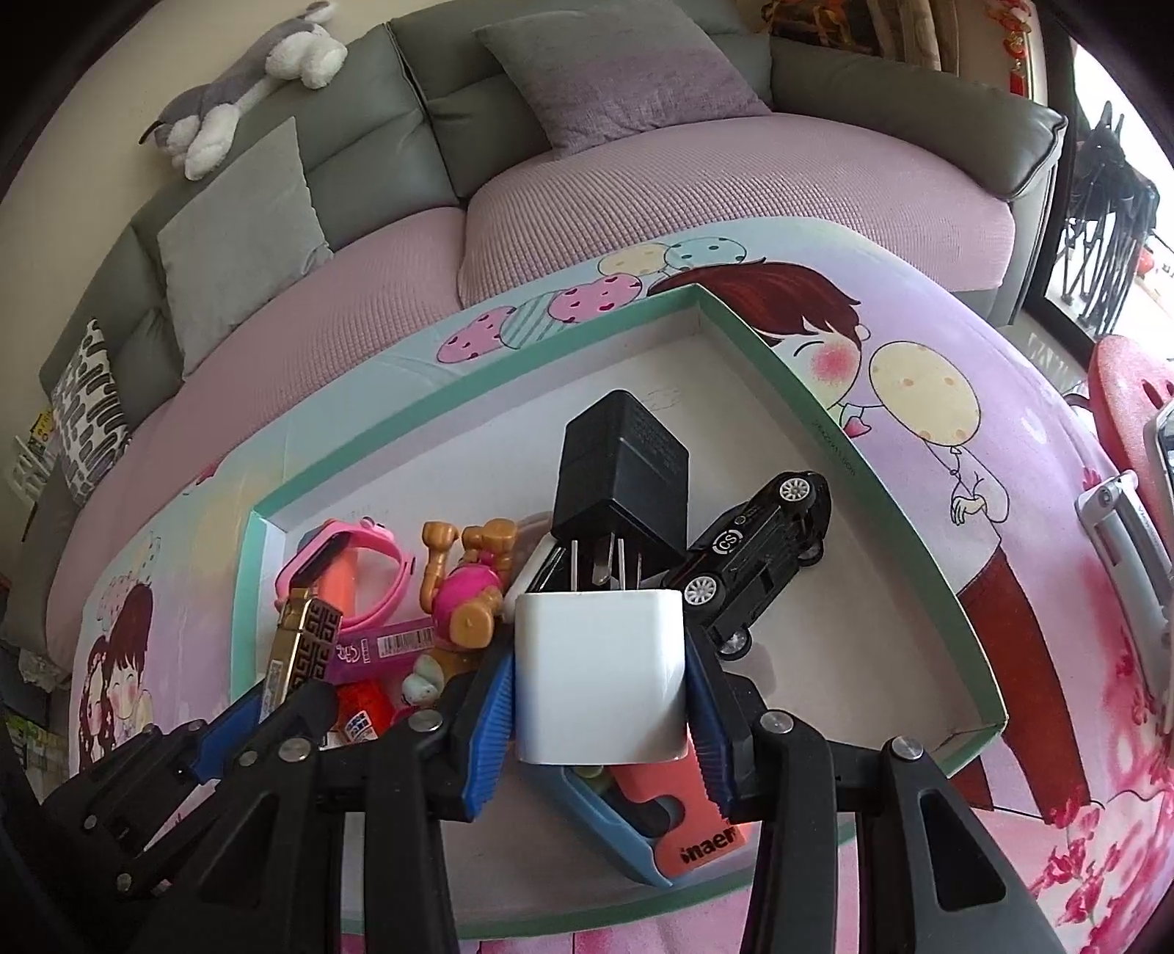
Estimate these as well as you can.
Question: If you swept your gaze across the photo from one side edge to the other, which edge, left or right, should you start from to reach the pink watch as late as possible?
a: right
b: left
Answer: a

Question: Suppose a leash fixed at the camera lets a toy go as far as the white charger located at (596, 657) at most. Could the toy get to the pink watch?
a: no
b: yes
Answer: a

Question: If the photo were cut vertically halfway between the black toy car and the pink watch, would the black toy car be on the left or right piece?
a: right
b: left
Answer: a

